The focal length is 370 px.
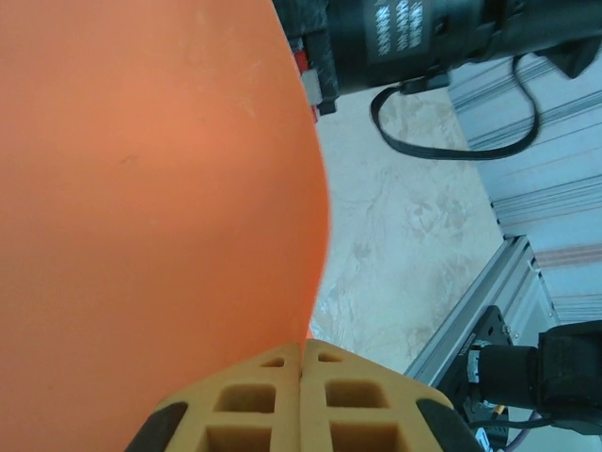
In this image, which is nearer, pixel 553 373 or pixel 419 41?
pixel 419 41

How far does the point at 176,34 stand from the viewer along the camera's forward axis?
114mm

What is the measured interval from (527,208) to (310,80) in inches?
25.01

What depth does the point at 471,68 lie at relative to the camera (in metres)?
0.585

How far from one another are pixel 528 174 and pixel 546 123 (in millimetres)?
82

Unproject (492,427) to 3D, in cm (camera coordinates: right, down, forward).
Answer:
(21.2, 22.0, 39.3)

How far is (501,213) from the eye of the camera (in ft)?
2.091

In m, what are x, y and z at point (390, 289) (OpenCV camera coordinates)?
(0.092, 0.065, 0.359)

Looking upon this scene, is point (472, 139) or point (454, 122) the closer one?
point (454, 122)

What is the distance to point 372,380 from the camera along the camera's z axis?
0.071 m

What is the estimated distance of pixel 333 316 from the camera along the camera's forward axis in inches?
11.90

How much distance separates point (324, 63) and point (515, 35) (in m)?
0.071

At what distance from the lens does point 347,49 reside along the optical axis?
0.115 m

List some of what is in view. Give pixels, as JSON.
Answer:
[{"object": "paper", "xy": [160, 187]}]

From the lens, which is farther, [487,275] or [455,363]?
[487,275]

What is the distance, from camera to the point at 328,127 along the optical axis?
350 mm

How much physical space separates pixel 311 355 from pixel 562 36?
0.442 feet

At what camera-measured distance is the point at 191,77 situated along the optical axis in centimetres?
11.7
